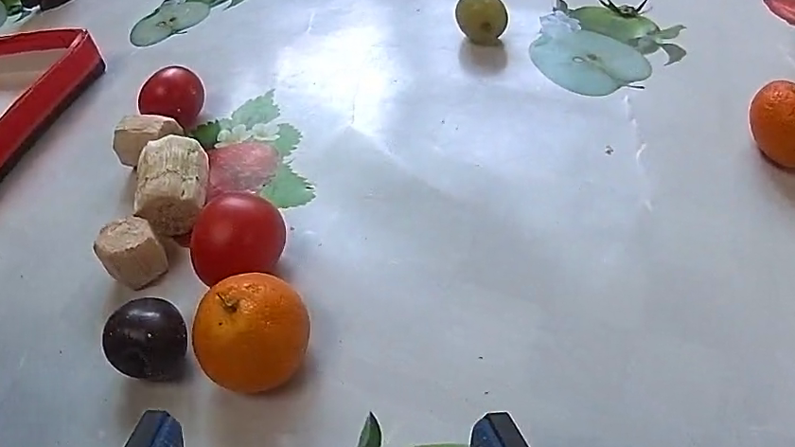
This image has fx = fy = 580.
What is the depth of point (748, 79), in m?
0.22
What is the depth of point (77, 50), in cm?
30.8
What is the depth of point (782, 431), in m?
0.13
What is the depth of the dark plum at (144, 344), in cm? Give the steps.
True size ~ 2.7 cm
Opposite edges: (139, 380), (152, 297)
Size in the image = sqrt((152 - 139)**2 + (380 - 297)**2) = 84 px
Distance from the camera = focal length * true size / size in the image = 580 * 2.7 / 84 = 18.6 cm
